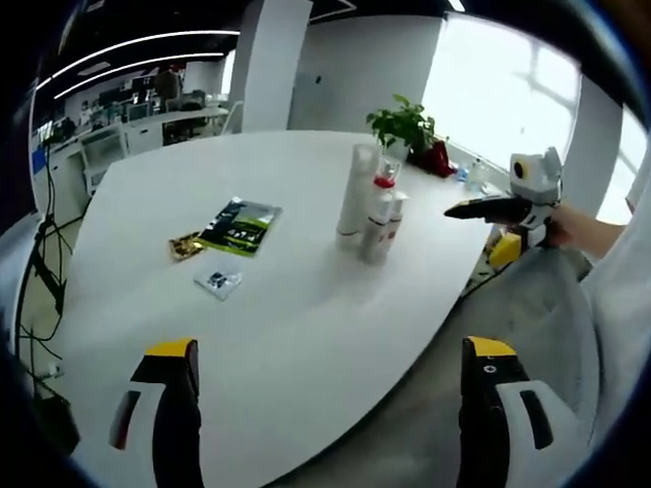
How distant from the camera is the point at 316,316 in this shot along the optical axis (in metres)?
0.27

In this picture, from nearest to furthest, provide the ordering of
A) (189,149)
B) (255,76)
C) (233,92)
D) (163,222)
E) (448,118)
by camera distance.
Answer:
(163,222) → (189,149) → (448,118) → (255,76) → (233,92)

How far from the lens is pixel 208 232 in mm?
360

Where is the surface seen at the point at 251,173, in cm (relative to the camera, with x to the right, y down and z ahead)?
(-21.8, -20.8, 59.1)

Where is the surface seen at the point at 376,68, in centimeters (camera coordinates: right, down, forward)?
(65.7, -230.1, 210.5)

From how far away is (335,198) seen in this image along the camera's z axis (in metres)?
0.55

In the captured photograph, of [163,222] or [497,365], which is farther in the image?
[163,222]

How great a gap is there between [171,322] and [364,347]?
0.25m

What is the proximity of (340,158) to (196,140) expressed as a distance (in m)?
0.72

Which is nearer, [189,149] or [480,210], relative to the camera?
[480,210]

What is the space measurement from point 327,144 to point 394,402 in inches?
42.57

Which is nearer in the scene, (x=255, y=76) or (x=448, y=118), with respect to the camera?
(x=448, y=118)

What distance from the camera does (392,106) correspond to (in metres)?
2.24

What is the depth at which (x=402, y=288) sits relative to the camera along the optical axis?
339 mm

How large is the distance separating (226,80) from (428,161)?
541.9 cm

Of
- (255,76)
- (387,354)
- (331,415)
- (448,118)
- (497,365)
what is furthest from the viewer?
(255,76)

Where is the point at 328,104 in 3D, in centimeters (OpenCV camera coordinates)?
(3.5, -212.7, 283.1)

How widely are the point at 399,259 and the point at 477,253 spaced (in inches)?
10.65

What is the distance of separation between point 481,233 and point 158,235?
2.835 feet

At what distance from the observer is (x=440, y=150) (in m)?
0.96

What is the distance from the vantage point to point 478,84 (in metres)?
1.41

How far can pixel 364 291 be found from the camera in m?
0.32

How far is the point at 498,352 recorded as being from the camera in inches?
2.63
